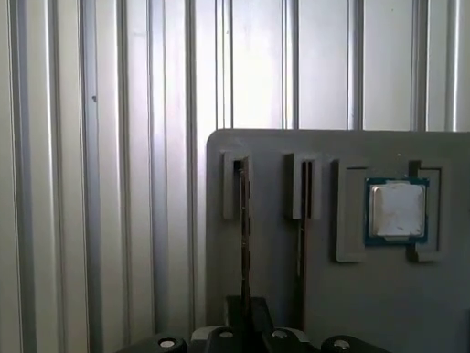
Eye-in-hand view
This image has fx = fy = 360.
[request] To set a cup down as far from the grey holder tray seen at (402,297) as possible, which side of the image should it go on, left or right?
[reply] left
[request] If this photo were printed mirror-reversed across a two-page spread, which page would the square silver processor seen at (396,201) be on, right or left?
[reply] left
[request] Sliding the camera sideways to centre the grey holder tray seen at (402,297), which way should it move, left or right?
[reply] right
